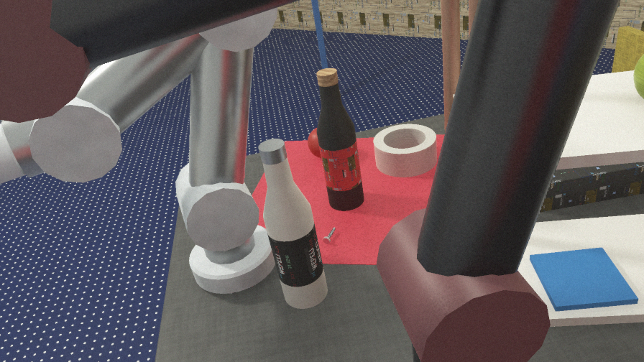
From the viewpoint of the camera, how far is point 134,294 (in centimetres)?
180.2

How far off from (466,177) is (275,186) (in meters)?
0.301

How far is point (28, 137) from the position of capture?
567 millimetres

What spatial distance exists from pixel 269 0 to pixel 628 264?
56.7cm

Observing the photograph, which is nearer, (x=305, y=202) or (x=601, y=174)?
(x=305, y=202)

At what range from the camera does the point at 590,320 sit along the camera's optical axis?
0.575m

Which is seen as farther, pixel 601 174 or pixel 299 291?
pixel 601 174

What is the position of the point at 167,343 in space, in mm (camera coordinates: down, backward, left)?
(210, -654, 200)

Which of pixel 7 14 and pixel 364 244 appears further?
pixel 364 244

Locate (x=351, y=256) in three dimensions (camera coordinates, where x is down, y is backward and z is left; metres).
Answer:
(0.111, -0.740, -0.043)

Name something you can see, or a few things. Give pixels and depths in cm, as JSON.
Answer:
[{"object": "tile", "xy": [581, 279], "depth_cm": 60.9}, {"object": "bottle", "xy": [338, 146], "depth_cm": 77.4}]

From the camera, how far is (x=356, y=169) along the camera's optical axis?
2.650ft

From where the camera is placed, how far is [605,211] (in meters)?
0.739

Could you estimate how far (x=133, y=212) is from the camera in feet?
7.443

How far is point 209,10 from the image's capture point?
0.997 feet

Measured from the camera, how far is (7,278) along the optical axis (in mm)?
2000

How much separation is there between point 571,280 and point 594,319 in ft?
0.174

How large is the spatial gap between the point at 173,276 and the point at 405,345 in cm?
36.9
